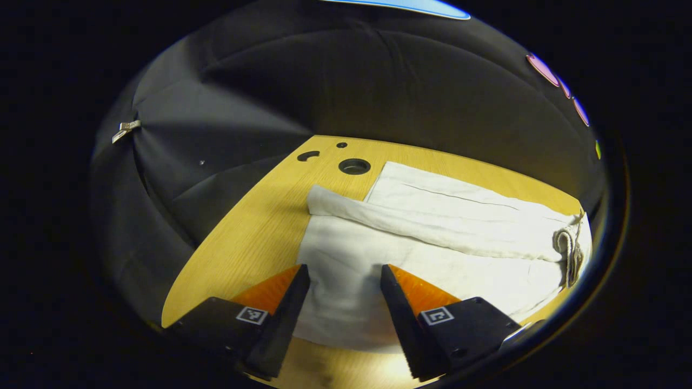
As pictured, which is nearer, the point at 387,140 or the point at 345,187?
the point at 345,187

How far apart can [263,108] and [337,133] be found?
193mm

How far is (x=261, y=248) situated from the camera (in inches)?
6.34

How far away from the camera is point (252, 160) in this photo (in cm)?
39.3

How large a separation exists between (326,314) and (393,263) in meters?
0.08

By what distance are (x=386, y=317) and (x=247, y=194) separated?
0.25 meters

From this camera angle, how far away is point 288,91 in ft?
0.92

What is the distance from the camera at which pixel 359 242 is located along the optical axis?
0.17 m

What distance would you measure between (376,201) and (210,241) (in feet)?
0.73

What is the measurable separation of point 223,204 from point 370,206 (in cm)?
43.1

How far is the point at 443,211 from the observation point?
201 millimetres

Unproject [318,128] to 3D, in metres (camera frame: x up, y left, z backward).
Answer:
(0.186, 0.065, -0.378)

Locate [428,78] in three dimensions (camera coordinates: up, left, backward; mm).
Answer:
(227, -139, -197)

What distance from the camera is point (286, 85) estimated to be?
0.27 m

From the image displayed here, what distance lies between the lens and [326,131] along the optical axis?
1.256 feet

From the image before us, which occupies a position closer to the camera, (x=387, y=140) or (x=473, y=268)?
(x=473, y=268)

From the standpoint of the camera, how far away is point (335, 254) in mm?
158

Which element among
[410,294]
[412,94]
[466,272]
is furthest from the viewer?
[412,94]

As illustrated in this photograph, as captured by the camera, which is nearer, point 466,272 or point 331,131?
point 466,272

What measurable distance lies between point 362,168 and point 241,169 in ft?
1.06

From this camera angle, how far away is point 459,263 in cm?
13.8

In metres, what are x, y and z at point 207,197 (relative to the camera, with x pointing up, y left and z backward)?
(0.000, 0.385, -0.369)

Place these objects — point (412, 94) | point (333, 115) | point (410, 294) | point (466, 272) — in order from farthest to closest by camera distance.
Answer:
point (333, 115), point (412, 94), point (466, 272), point (410, 294)
